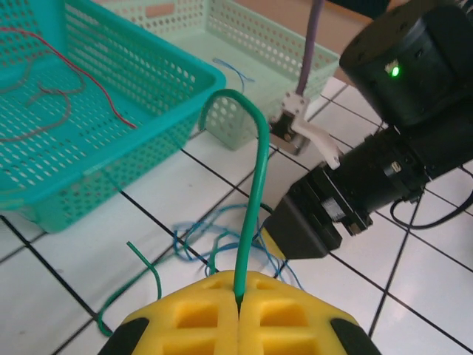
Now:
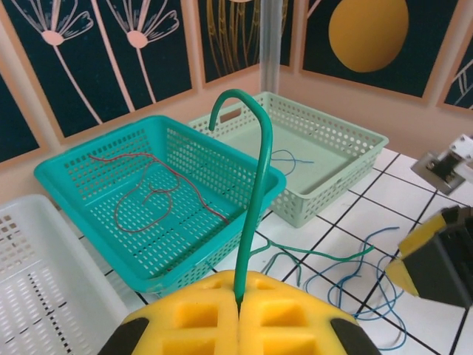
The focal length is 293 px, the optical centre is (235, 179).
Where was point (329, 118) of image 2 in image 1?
[279, 29]
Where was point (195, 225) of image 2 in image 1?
[102, 138]
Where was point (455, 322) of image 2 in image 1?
[393, 252]
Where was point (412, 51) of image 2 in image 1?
out of view
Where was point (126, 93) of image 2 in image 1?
out of view
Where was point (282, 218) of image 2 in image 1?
[217, 138]
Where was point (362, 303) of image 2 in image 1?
hidden
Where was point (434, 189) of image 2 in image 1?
[380, 122]
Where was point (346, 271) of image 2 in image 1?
hidden
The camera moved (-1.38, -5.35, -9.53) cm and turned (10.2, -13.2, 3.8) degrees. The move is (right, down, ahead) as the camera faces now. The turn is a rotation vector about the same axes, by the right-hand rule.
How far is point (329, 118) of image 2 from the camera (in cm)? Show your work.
In image 1: (279, 29)
Lens distortion: small
With the camera's turn undone = (279, 29) rotated by (-10.2, 13.2, -3.8) degrees = (337, 79)
Disparity in y = 79 - 118 = -39 px
Pixels from centre = 79 - 179 = -100 px
Depth = (focal length * move down - pixels from centre * move ahead) / disparity = (293 * (-5.35) - (-100) * (-9.53)) / (-39) = (-1567.55 - 953) / (-39) = -2520.55 / (-39) = 64.6 cm
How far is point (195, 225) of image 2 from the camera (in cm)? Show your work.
In image 1: (102, 138)
Lens distortion: small
With the camera's turn undone = (102, 138) rotated by (-10.2, 13.2, -3.8) degrees = (177, 198)
Disparity in y = 198 - 225 = -27 px
Pixels from centre = 198 - 179 = 19 px
Depth = (focal length * move down - pixels from centre * move ahead) / disparity = (293 * (-5.35) - 19 * (-9.53)) / (-27) = (-1567.55 - (-181.07)) / (-27) = -1386.48 / (-27) = 51.4 cm
